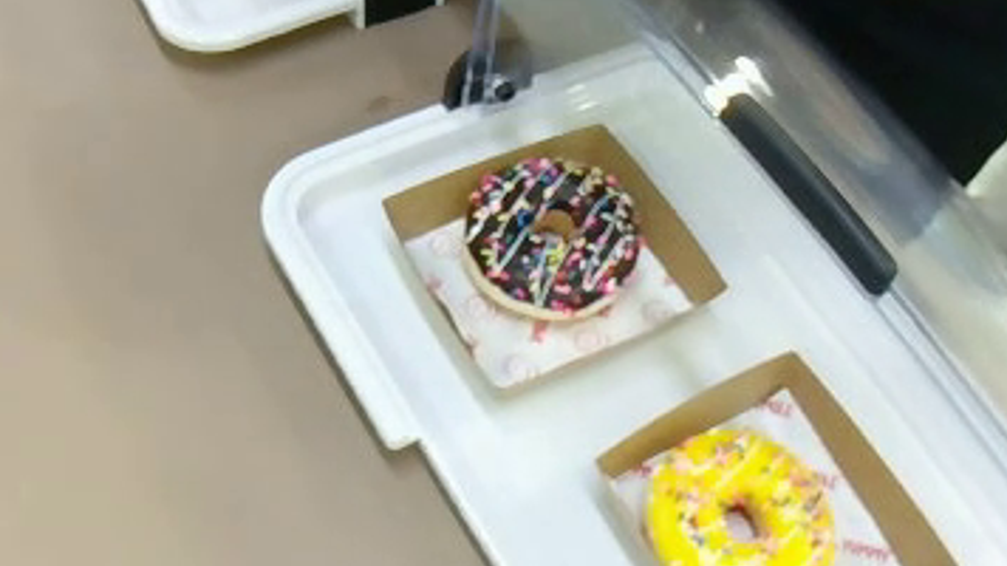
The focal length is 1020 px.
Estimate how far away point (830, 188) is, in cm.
34.8
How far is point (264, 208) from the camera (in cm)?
52.7
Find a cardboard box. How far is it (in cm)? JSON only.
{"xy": [923, 556], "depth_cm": 47.7}
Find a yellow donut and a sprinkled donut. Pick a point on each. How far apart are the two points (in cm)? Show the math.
Yellow donut: at (722, 474), depth ≈ 46.7 cm
Sprinkled donut: at (553, 224), depth ≈ 52.9 cm
Gap across the image ≈ 14.5 cm
Depth gap = 52.9 − 46.7 = 6.2 cm
Straight-line distance = √(gap across the image² + depth gap²) = √(14.5² + 6.2²) = 15.8 cm
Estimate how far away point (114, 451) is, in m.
0.479
